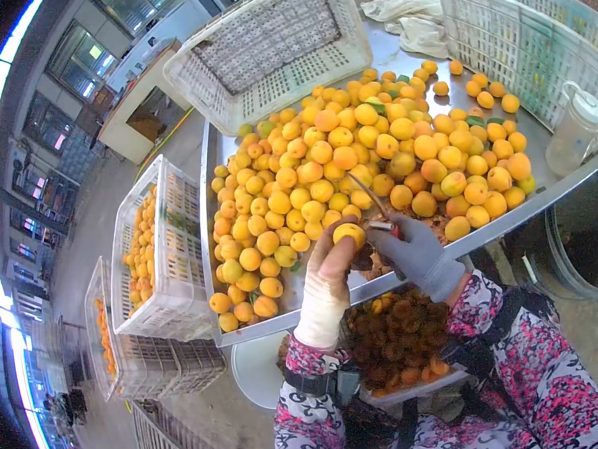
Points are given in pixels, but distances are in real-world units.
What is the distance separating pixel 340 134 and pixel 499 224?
1.054 feet

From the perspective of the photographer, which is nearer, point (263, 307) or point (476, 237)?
point (476, 237)

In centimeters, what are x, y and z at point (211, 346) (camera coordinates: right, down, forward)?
(-39.8, 51.6, 94.0)

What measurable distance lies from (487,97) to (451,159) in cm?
23.4

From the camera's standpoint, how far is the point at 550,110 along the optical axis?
27.8 centimetres

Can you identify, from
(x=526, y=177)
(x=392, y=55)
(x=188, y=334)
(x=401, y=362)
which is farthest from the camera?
(x=188, y=334)

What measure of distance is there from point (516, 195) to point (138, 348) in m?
1.098

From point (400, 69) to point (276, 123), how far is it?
0.389m

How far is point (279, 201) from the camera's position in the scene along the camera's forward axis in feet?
1.616

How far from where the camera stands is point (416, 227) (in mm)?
255

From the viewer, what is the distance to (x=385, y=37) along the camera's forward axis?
647 mm

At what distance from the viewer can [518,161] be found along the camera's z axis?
28.4 cm

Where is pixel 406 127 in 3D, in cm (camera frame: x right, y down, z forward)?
(18.4, -17.4, 38.7)

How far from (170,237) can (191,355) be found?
524mm

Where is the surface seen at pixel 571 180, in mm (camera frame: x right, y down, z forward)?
(480, -83, 234)

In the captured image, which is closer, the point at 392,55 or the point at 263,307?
the point at 263,307

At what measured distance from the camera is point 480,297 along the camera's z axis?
20.3 centimetres

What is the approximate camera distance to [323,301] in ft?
0.914

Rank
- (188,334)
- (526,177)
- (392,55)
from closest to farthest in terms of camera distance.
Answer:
(526,177)
(392,55)
(188,334)

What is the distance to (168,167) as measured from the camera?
739 millimetres

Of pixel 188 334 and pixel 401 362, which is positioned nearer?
pixel 401 362

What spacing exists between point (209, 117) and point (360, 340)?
746mm

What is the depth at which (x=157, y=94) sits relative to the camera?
2.313 meters
